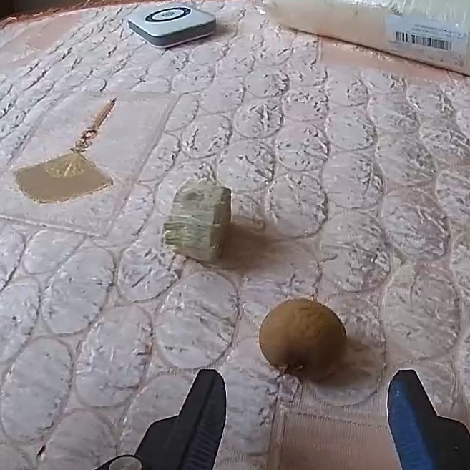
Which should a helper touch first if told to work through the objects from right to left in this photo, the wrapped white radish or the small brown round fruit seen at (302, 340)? the wrapped white radish
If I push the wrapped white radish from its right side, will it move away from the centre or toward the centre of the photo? toward the centre
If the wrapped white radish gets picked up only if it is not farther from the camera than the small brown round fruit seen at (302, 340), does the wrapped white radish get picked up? no
